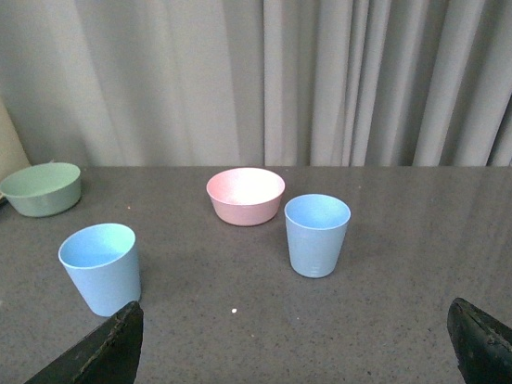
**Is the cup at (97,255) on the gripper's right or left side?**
I'd say left.

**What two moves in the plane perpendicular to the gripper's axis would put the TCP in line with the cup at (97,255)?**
It's 19.9 cm left and 17.0 cm down.

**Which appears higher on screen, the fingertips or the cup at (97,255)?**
In the frame, the cup at (97,255) appears higher than the fingertips.

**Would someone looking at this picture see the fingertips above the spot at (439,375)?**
Yes.

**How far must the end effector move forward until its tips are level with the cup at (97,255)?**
The cup at (97,255) is 27.3 cm ahead.

